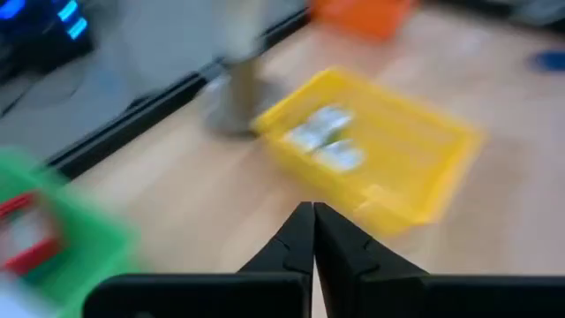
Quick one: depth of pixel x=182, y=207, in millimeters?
Approximately 255 mm.
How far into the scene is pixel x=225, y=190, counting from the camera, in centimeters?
Approximately 26.6 cm.
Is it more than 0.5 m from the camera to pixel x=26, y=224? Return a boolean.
False
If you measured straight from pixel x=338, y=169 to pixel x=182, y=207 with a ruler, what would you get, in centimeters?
Approximately 14.1 cm.
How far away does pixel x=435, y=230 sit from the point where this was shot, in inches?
Approximately 9.5 in.
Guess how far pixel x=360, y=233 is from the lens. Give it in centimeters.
Approximately 7.8 cm.
